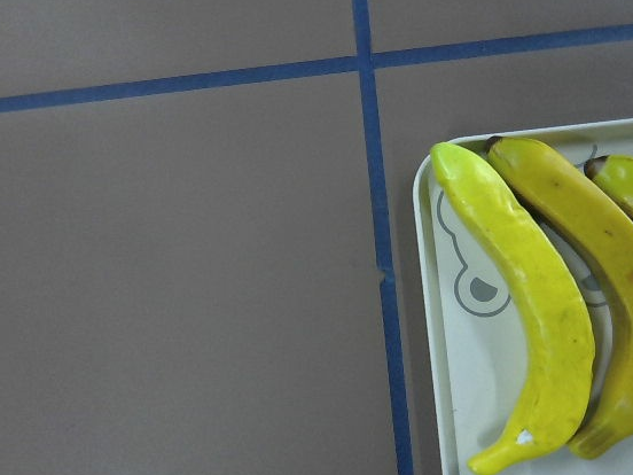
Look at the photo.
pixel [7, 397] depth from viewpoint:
360 mm
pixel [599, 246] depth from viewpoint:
292 mm
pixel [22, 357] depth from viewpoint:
360 mm
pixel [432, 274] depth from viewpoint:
328 mm
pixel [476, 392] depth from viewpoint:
328 mm
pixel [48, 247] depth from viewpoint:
360 mm
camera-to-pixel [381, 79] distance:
340 mm
